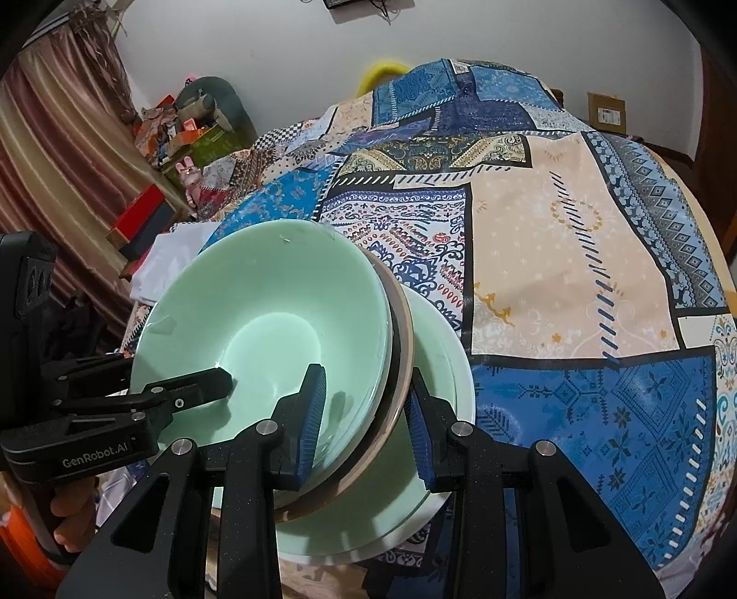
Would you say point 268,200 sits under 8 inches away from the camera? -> no
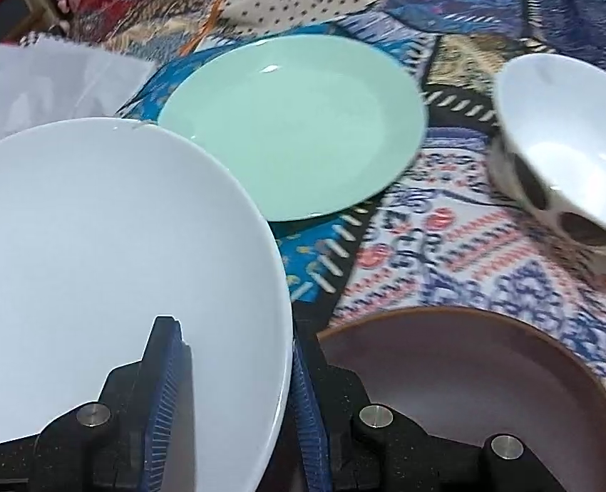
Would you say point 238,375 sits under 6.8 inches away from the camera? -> yes
